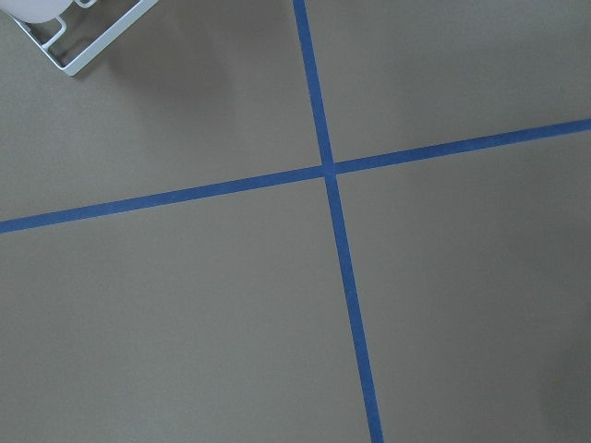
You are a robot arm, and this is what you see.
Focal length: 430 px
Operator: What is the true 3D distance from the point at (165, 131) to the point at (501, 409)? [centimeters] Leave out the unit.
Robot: 36.3
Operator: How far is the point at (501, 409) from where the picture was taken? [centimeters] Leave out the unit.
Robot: 35.1
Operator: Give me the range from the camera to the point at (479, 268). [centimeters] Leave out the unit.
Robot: 35.5
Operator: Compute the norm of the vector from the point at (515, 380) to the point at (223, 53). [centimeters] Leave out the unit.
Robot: 36.7
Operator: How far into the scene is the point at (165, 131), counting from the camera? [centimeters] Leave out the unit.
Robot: 36.6
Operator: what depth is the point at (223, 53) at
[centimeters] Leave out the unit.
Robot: 36.8
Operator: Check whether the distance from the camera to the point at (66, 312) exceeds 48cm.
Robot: no
